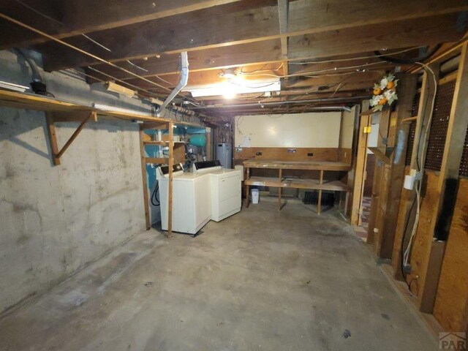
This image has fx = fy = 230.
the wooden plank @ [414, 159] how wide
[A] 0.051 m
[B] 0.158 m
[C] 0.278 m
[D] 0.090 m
D
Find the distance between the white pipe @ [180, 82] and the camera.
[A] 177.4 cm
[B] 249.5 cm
B
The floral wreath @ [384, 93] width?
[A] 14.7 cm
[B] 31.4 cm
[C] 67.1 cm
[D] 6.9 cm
B
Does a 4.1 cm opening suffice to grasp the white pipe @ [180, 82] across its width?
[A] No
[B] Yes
A
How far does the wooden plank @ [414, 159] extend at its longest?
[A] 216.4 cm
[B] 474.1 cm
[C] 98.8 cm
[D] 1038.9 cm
A
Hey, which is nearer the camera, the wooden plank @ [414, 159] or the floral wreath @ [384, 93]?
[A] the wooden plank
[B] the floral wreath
A
